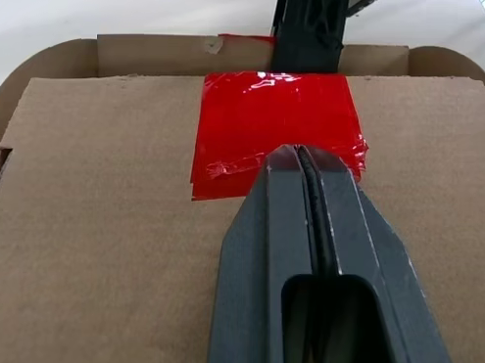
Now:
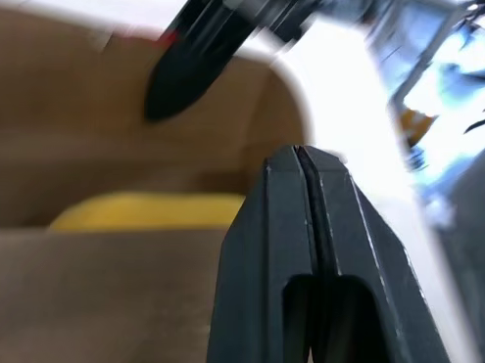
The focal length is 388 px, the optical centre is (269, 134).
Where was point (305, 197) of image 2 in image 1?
on the gripper
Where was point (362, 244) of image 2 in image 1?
on the gripper
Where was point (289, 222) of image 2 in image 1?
on the gripper
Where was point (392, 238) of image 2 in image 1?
on the gripper
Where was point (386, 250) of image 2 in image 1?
on the gripper
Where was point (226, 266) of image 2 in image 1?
on the gripper
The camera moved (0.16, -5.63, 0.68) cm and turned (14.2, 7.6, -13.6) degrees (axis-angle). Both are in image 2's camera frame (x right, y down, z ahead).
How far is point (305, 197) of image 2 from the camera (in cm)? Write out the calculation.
Same point in image 1: it moves with the camera, so can't triangulate
Estimated depth ~ 6.9 cm
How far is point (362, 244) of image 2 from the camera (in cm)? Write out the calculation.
Same point in image 1: it moves with the camera, so can't triangulate
Estimated depth ~ 6.1 cm
